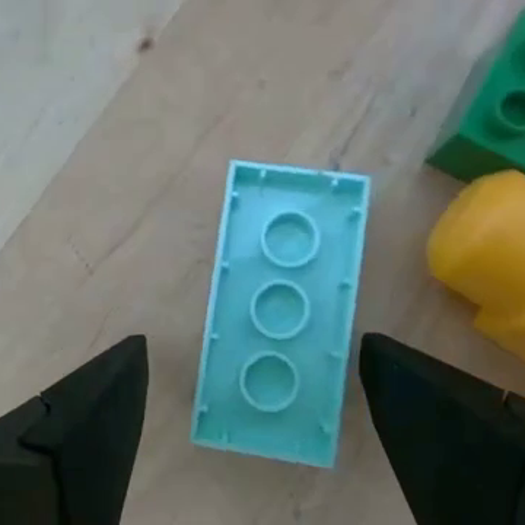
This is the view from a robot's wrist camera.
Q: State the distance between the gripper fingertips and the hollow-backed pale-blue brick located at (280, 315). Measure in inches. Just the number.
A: 0.4
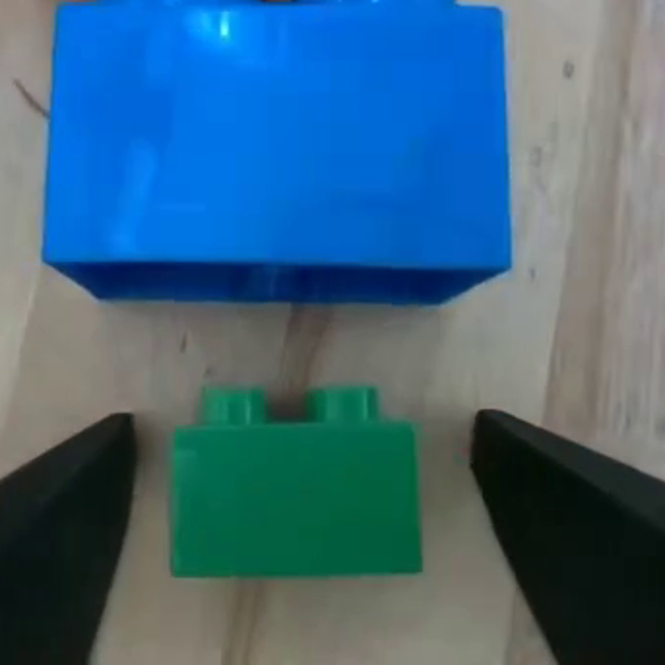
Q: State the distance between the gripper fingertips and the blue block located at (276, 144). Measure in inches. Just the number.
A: 1.9
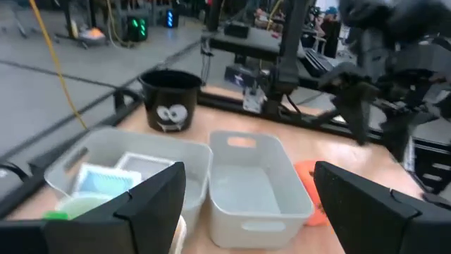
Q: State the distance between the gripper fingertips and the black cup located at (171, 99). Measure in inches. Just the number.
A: 16.2
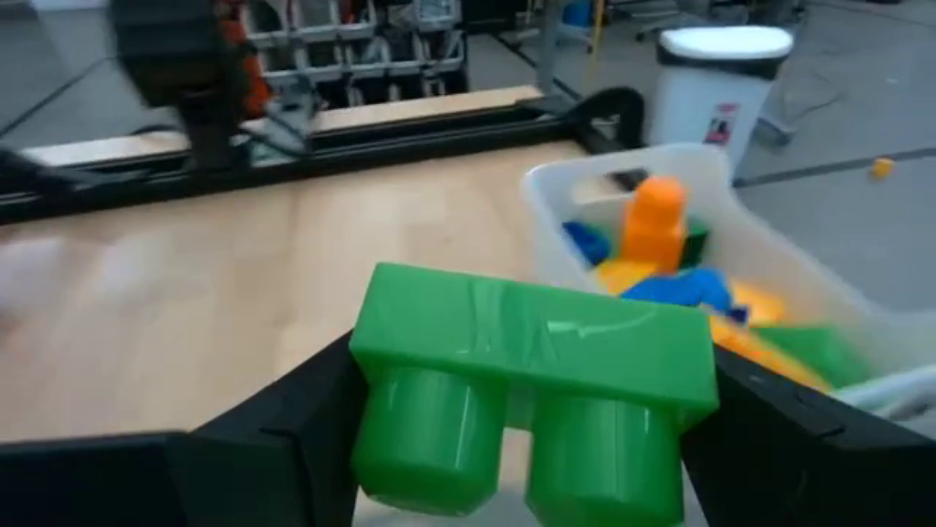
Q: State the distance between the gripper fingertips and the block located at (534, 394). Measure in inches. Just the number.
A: 1.1
